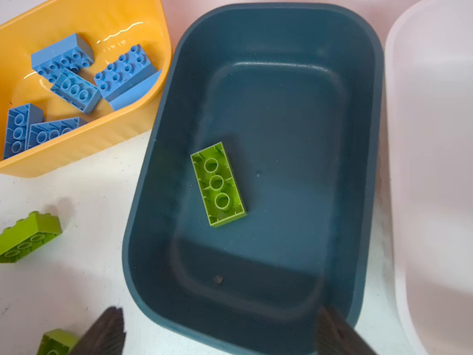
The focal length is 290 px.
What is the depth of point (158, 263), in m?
0.245
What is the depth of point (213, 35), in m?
0.268
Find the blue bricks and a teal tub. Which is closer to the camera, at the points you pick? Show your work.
Blue bricks: pixel (62, 57), depth ≈ 33.7 cm
Teal tub: pixel (279, 89), depth ≈ 28.6 cm
Comparison: 28.6 < 33.7
Closer to the camera: teal tub
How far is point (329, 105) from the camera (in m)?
0.268
